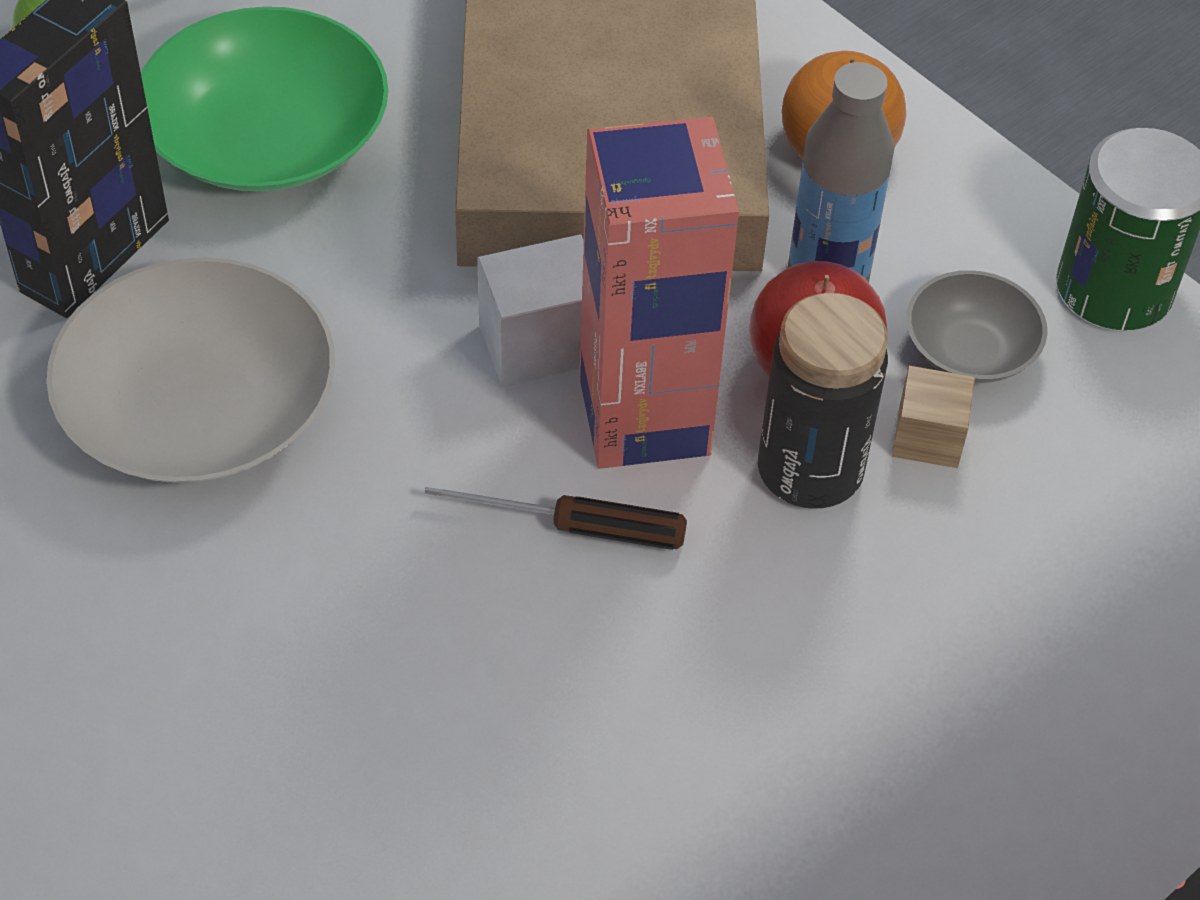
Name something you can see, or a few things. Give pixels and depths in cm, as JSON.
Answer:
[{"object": "bowl", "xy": [976, 325], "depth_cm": 136.6}, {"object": "box", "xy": [74, 151], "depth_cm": 127.9}]

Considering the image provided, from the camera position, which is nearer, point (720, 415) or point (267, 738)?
point (267, 738)

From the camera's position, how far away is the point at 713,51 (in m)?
1.434

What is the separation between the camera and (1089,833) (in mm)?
1167

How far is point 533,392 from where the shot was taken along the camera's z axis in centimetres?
133.1

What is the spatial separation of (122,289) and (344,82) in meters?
0.229

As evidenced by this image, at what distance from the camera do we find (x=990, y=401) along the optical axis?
1.336 metres

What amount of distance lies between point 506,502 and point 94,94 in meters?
0.333

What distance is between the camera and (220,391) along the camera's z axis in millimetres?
1320

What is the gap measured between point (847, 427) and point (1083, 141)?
4.317ft

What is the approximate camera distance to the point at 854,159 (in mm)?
1279

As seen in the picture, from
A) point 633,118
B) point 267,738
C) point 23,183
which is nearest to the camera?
point 267,738

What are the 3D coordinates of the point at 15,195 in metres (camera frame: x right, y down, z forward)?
(-0.338, -0.147, 1.279)

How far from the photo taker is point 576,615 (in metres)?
1.238

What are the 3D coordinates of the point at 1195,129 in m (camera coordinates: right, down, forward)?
(0.658, -0.354, 2.446)

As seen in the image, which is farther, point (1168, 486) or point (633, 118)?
point (633, 118)

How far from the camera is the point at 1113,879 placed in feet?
3.777

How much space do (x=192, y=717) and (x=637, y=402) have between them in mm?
301
